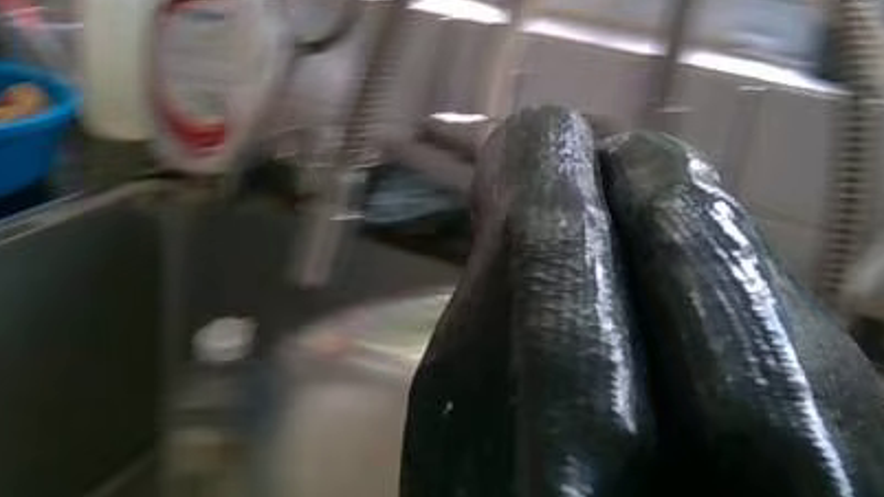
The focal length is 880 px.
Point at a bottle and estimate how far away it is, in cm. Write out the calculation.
Position in the image: (221, 51)
Edges: (155, 28), (282, 28)
Span in pixels = 282 - 155 = 127 px
Physical span: about 8.3 cm
Distance = focal length * physical span / span in pixels = 880 * 8.3 / 127 = 57.5 cm
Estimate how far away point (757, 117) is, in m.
0.496
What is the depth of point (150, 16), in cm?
57.7
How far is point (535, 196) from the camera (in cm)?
7.3
